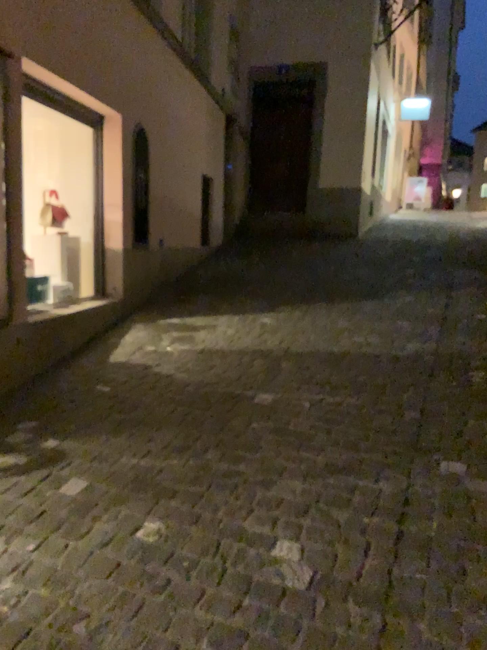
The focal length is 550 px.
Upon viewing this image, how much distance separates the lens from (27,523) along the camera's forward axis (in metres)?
1.94

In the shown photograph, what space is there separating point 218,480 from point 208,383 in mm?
1023

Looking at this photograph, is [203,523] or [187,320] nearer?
[203,523]

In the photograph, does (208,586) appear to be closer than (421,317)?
Yes

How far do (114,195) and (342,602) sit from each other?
3.79m

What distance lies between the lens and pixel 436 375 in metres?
3.31

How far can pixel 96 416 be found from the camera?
2758 millimetres

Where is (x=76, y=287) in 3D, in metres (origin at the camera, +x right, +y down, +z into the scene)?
(-1.35, -0.25, 4.44)

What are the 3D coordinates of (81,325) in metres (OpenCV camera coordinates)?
(-1.15, 0.05, 3.88)

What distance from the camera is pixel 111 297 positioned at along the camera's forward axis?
4641 millimetres

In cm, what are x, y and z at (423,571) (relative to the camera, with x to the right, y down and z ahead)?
(58, 81, 174)

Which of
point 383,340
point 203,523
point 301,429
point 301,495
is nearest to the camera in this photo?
point 203,523

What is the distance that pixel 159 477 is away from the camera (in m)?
2.24

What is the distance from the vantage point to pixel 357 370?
134 inches

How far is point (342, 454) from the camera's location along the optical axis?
2.43m

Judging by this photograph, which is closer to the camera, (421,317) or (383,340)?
(383,340)

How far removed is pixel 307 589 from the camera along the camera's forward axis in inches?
65.8

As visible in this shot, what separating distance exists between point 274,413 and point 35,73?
2.47 m

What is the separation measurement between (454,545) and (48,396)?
7.01 feet

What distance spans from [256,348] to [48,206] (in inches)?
81.3

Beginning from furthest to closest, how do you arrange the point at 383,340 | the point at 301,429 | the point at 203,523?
the point at 383,340 → the point at 301,429 → the point at 203,523

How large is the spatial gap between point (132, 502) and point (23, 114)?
339 cm

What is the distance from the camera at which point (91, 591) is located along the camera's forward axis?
1.64 meters
